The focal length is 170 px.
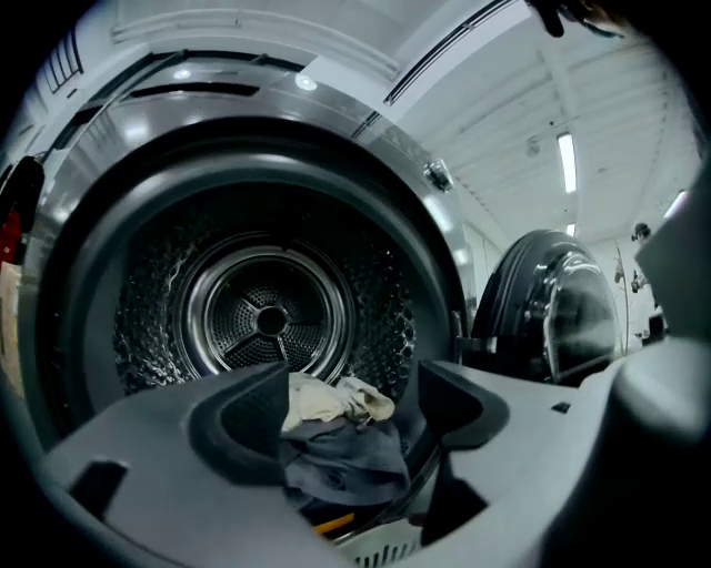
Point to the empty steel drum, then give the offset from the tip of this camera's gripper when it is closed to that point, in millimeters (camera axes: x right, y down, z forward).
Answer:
(266, 317), offset (-295, 58, 383)

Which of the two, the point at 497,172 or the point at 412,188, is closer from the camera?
the point at 412,188

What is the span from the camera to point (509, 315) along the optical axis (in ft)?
0.574

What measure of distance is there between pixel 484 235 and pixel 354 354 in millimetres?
4035

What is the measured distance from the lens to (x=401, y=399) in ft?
0.785

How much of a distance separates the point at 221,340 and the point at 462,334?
0.605 metres

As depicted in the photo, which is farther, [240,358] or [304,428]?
[240,358]

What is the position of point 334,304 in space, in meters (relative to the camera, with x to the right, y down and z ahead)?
(-0.076, 0.079, 0.603)

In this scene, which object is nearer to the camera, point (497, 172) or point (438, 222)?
point (438, 222)

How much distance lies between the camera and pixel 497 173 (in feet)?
5.944

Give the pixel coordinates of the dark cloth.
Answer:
(343, 449)

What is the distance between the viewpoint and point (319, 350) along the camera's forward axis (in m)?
0.566

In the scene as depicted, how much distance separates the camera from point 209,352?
0.381m

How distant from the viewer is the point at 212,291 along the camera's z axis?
41.7cm

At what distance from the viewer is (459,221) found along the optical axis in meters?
0.257

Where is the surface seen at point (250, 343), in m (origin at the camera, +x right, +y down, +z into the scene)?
(-0.330, 0.190, 0.458)

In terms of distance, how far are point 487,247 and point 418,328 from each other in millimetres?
4097

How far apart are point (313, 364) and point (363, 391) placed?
33.9 centimetres

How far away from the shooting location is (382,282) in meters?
0.472

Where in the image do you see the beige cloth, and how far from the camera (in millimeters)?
(334, 399), 229 millimeters
